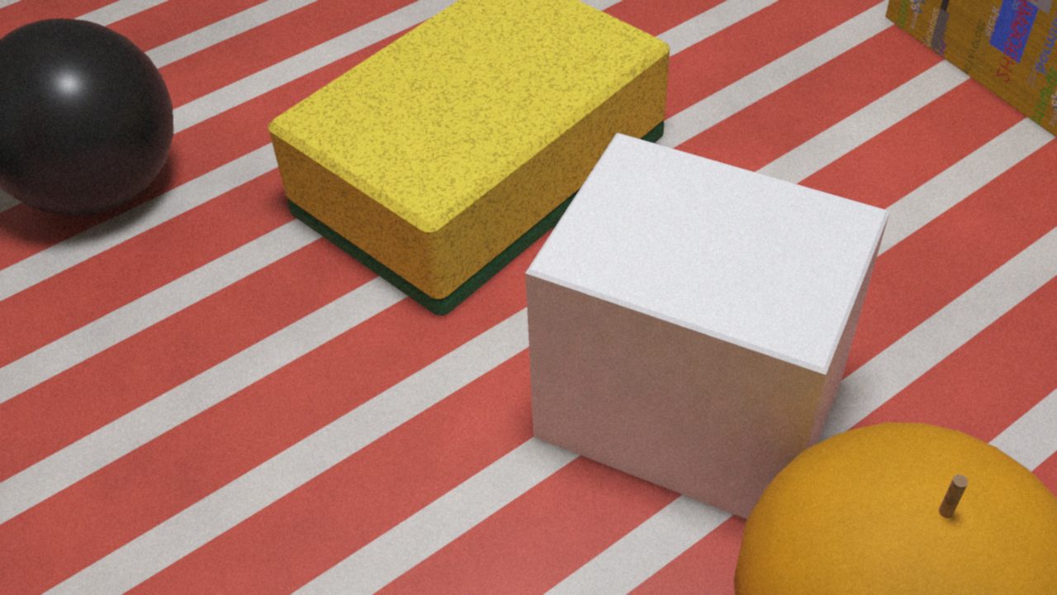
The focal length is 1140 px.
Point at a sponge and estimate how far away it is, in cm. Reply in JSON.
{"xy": [467, 138], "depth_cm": 31.0}
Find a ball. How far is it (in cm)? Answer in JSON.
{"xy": [79, 117], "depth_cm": 30.7}
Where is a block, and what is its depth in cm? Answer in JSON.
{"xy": [695, 320], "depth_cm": 23.0}
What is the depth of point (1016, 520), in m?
0.20
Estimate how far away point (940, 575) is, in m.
0.19
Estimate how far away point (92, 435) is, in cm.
29.2
